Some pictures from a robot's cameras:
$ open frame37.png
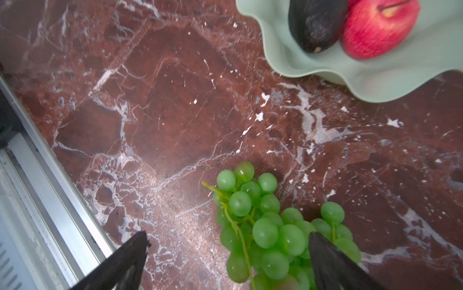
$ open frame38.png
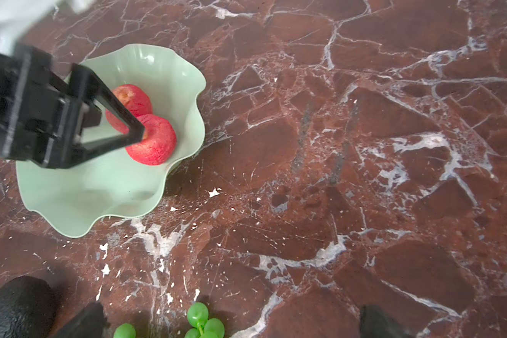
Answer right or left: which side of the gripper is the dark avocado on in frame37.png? right
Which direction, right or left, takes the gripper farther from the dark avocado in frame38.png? right
